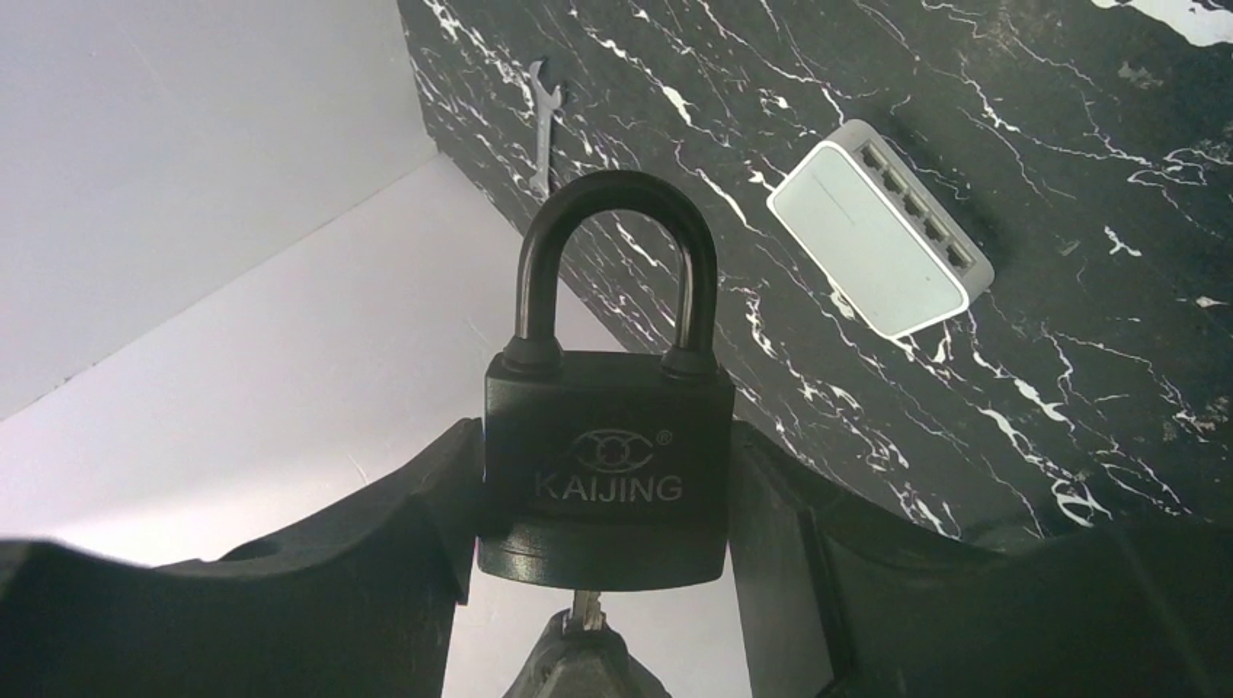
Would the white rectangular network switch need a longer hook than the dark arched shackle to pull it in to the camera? yes
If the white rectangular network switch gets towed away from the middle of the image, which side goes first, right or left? right
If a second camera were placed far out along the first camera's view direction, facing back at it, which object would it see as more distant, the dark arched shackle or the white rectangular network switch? the dark arched shackle
